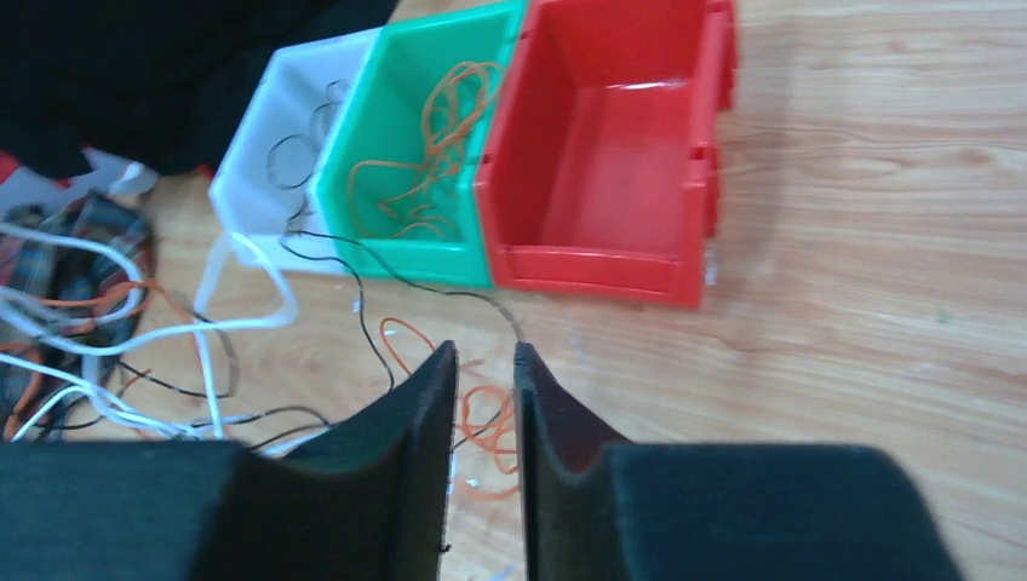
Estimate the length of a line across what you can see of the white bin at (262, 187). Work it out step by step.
Actual size ≈ 17.8 cm
Edges: (272, 259), (304, 43)
Apparent size = √((304 − 272)² + (259 − 43)²) = 218 px
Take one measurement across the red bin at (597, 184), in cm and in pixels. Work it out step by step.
Actual size ≈ 12.3 cm
Edges: (492, 128), (719, 156)
Apparent size = √((719 − 492)² + (156 − 128)²) = 229 px
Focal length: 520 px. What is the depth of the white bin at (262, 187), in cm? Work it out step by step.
Distance from the camera = focal length × actual size ÷ apparent size = 520 × 17.8 ÷ 218 = 42.5 cm
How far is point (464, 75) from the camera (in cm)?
36.9
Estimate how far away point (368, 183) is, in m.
0.368
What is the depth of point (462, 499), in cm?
30.6
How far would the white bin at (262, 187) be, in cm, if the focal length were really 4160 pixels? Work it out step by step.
Distance from the camera = focal length × actual size ÷ apparent size = 4160 × 17.8 ÷ 218 = 339.7 cm
